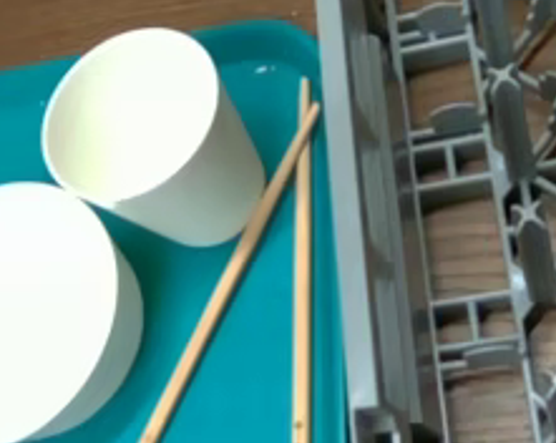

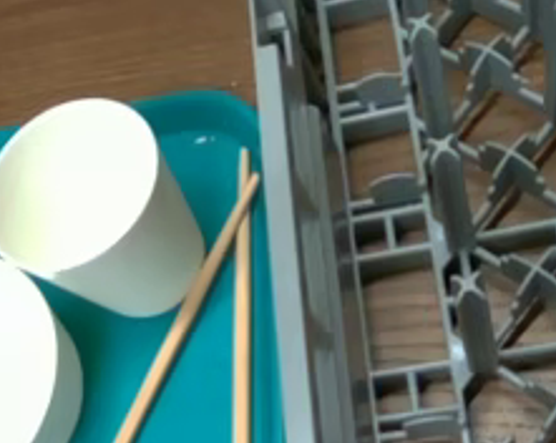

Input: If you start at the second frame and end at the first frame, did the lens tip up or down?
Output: down
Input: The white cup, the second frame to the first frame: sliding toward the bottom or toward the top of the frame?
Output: toward the top
